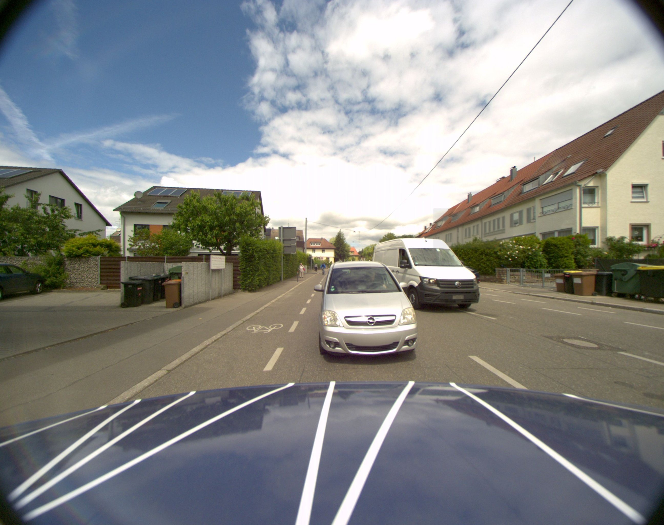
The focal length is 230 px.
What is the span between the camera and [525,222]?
23.7 meters

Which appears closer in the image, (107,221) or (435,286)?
(435,286)

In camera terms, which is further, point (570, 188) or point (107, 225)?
point (107, 225)

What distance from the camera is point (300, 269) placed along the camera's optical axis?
997 inches

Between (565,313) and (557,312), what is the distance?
23 centimetres

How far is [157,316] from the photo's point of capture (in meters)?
7.43

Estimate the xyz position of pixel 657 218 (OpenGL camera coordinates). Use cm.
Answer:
(2238, 323, -1609)

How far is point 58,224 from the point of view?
17397mm

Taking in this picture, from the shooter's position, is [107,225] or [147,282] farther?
[107,225]

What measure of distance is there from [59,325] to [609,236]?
94.3ft

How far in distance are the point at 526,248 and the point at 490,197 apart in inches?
834

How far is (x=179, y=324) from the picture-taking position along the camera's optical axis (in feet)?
21.6

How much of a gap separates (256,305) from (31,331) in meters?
5.69

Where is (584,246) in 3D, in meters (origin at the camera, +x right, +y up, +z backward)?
(17.35, 1.25, -16.10)

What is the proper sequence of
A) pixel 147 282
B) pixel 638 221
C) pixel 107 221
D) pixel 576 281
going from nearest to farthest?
pixel 147 282, pixel 576 281, pixel 638 221, pixel 107 221

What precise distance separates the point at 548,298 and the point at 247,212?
15.4m

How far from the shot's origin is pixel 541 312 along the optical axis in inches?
317

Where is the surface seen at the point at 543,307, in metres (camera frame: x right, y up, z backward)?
(8.00, -1.61, -8.88)

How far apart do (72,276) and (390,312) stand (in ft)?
58.0

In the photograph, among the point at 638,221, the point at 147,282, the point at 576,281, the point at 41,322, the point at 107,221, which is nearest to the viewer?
the point at 41,322

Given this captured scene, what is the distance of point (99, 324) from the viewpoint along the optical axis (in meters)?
6.53

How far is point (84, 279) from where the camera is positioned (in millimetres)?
12820

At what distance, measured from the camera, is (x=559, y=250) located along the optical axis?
51.6ft
